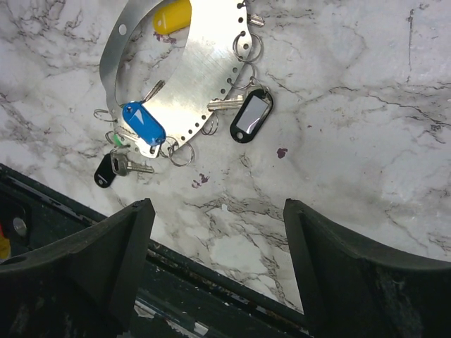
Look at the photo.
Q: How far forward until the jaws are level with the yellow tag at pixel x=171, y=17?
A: ~6.6 in
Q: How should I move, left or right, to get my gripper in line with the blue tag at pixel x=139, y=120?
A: Left
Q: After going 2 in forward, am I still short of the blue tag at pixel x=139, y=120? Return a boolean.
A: True
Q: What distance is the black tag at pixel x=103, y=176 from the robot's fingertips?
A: ~8.2 in
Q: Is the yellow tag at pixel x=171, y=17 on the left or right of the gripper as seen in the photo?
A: Left
